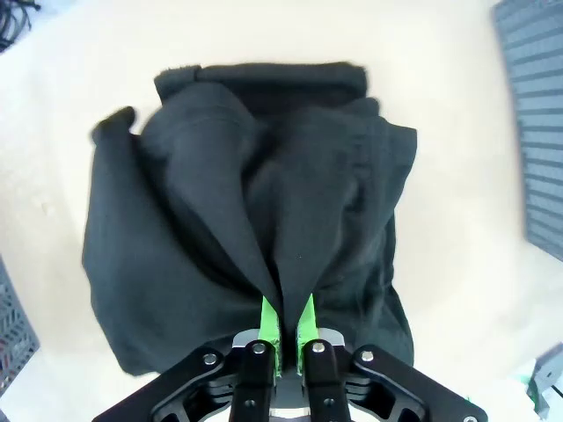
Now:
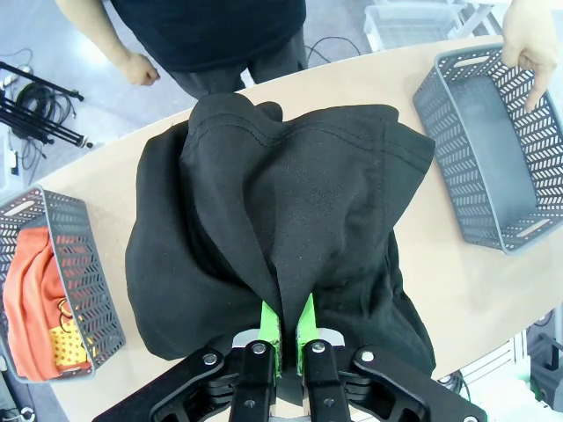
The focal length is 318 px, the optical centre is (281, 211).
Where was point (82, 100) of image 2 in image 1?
[38, 10]
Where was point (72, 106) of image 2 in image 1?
[28, 17]
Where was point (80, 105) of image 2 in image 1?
[36, 15]
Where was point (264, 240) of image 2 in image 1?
moved
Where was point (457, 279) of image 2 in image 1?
[506, 289]
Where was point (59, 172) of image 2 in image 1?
out of view
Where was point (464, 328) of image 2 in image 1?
[496, 349]
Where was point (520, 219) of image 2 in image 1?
out of view
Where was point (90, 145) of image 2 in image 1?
hidden
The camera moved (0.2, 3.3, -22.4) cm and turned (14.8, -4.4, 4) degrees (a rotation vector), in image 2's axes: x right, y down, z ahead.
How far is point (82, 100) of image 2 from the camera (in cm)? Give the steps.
Same point in image 1: (38, 10)
Lens distortion: too large to triangulate
Depth by eye: about 141.5 cm
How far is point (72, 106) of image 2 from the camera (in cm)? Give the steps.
Same point in image 1: (28, 17)
Lens distortion: too large to triangulate
Depth by eye: about 143.5 cm
